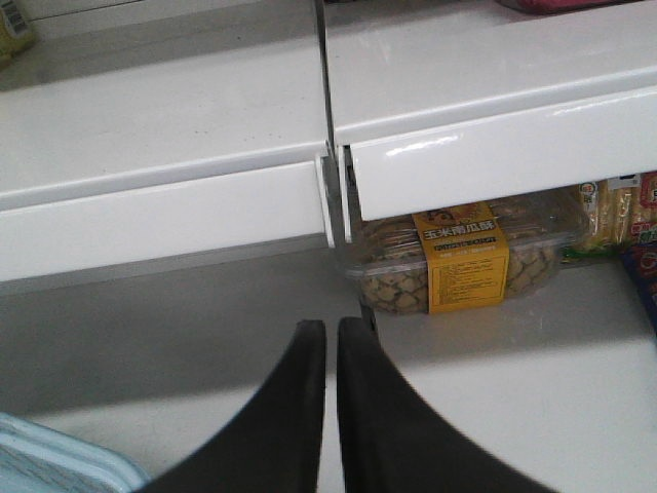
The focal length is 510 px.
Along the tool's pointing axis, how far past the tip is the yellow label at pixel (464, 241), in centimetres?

Approx. 32.8 centimetres.

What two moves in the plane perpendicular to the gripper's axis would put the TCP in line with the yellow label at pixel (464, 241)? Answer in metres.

Move 0.126 metres right and 0.108 metres down.

